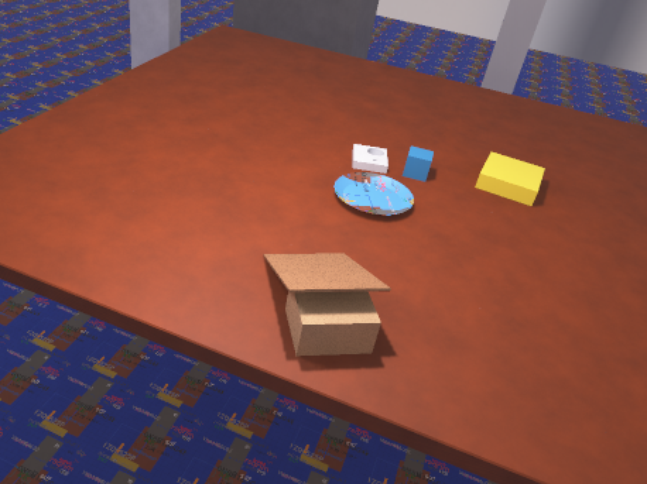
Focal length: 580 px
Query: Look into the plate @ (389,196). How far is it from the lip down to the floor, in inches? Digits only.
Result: 0.4
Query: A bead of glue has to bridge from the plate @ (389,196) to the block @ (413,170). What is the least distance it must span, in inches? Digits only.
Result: 1.9
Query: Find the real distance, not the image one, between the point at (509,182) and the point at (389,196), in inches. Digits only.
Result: 8.9
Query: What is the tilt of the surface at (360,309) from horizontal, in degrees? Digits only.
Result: 0
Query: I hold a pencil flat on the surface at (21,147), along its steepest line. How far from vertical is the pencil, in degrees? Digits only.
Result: 90
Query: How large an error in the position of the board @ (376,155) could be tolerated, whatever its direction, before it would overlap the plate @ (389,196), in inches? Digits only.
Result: 1.3
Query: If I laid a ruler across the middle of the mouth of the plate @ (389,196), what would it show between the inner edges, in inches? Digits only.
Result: 5.3
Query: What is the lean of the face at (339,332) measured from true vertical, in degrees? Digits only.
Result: 0
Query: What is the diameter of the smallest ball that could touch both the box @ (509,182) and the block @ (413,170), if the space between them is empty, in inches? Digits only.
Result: 3.5
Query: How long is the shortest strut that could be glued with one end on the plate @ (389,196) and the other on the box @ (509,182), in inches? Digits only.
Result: 5.9
